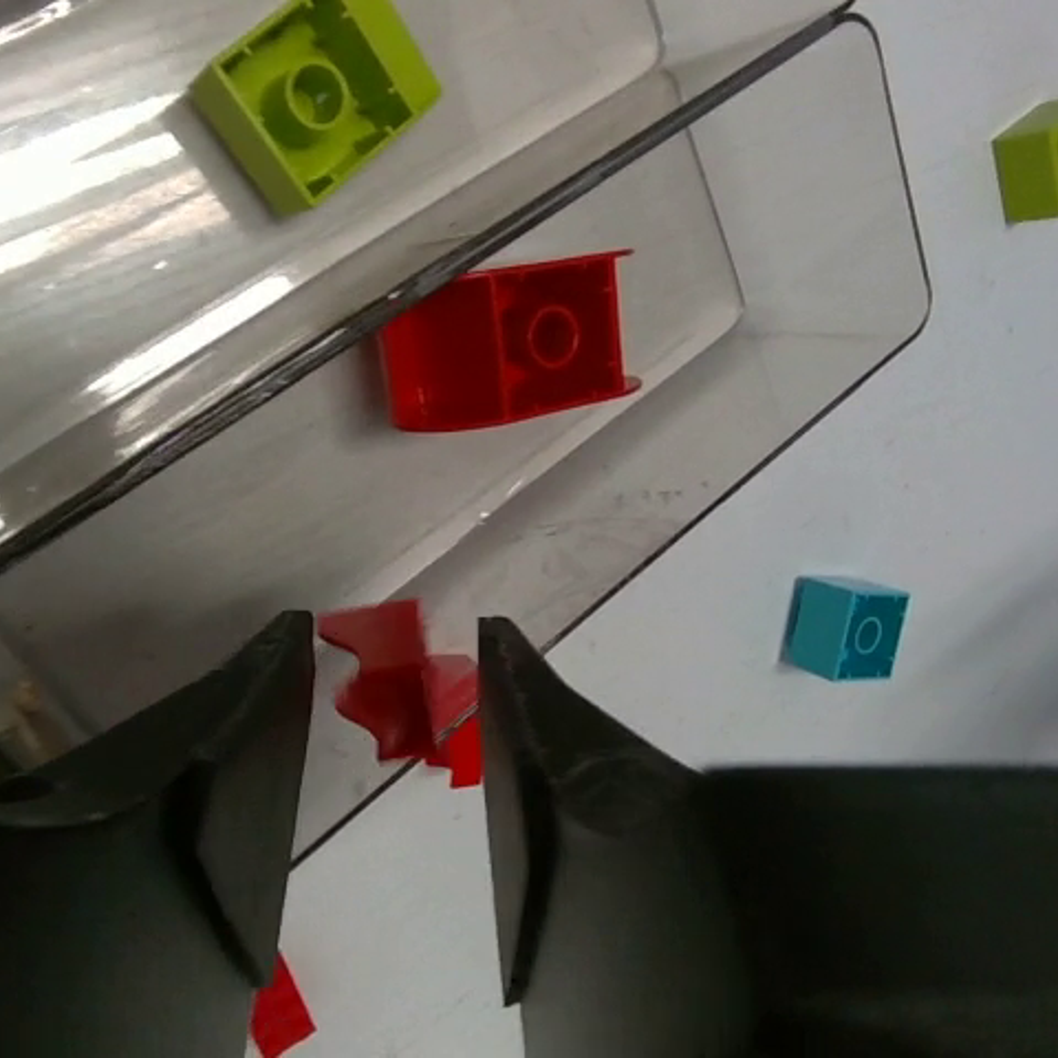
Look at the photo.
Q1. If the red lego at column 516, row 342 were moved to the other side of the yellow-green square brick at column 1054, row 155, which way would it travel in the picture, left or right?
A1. Right.

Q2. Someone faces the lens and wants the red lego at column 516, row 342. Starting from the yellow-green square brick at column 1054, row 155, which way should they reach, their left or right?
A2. Right.

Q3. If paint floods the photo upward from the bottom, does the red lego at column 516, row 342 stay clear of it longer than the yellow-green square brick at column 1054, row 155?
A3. No.

